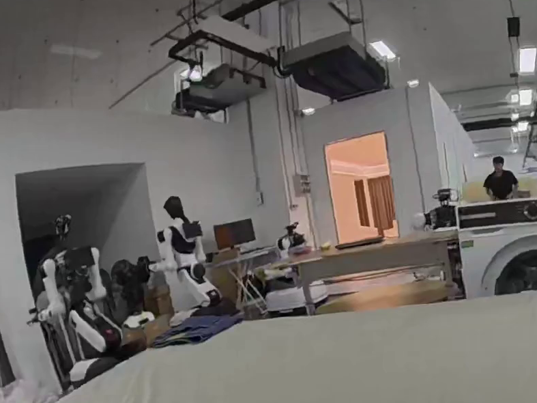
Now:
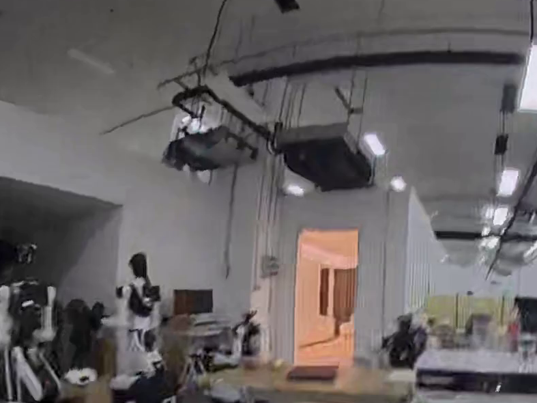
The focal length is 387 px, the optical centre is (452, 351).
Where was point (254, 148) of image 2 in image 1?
[261, 78]
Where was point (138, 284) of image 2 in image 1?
[177, 224]
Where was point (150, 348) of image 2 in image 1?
[201, 280]
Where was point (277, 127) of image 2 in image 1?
[280, 51]
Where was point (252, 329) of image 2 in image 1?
[297, 239]
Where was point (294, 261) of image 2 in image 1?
[325, 177]
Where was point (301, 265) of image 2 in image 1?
[333, 180]
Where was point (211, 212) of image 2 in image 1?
[233, 148]
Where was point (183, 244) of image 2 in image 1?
[212, 184]
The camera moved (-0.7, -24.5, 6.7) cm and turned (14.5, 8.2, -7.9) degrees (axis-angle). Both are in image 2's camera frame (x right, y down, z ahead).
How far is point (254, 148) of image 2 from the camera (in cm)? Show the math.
Same point in image 1: (261, 78)
Lens distortion: too large to triangulate
Depth by eye ≈ 516.4 cm
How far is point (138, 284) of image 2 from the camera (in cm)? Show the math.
Same point in image 1: (177, 224)
Lens distortion: too large to triangulate
Depth by eye ≈ 292.1 cm
